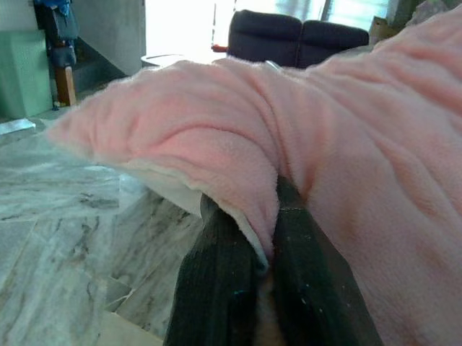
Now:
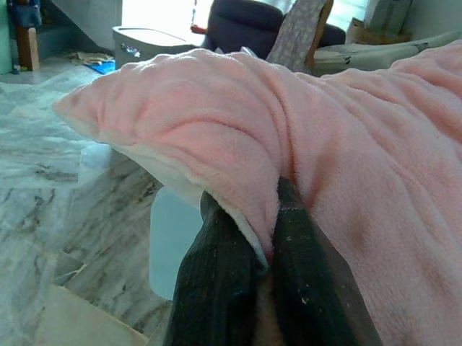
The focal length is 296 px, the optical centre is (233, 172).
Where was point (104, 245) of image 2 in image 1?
[149, 269]
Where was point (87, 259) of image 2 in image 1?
[135, 284]
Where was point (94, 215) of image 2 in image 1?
[137, 239]
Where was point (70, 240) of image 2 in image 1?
[117, 266]
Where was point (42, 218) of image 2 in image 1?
[90, 245]
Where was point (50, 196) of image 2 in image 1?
[96, 223]
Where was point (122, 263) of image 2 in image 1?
[168, 286]
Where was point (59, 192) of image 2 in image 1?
[103, 219]
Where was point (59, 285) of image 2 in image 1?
[111, 311]
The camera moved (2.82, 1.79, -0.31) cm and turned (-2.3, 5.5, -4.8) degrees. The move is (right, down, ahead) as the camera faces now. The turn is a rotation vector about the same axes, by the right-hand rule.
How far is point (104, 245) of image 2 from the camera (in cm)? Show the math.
In image 1: (149, 269)
Lens distortion: small
Without the rotation = (149, 269) rotated by (2.3, -5.5, 4.8) degrees = (111, 250)
Parallax in x = 111 - 104 = 7 px, too small to triangulate
Depth by eye ≈ 108.7 cm
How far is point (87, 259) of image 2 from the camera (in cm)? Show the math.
In image 1: (135, 284)
Lens distortion: small
Without the rotation = (135, 284) rotated by (2.3, -5.5, 4.8) degrees = (95, 265)
Parallax in x = 95 - 87 = 8 px, too small to triangulate
Depth by eye ≈ 102.2 cm
